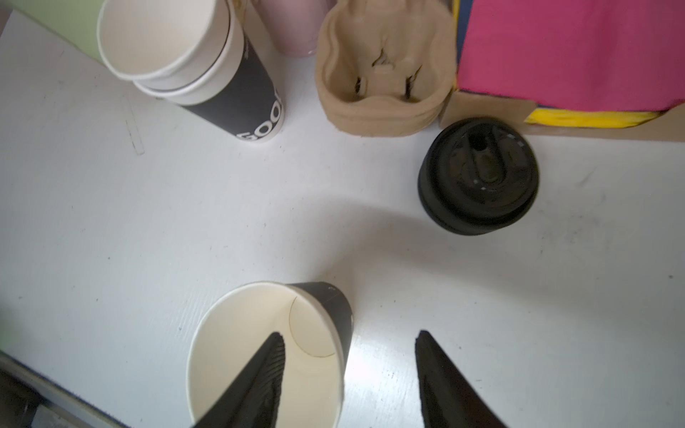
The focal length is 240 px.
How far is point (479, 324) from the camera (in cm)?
20.6
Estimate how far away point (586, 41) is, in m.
0.179
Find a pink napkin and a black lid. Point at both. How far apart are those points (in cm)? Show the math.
Pink napkin: pixel (588, 55), depth ≈ 17.7 cm
Black lid: pixel (479, 176), depth ≈ 19.2 cm
Gap in the image plane ≈ 10.9 cm
Depth gap = 19.2 − 17.7 = 1.5 cm
Distance = √(gap in the image plane² + depth gap²) = √(10.9² + 1.5²) = 11.0 cm
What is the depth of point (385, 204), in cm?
23.5
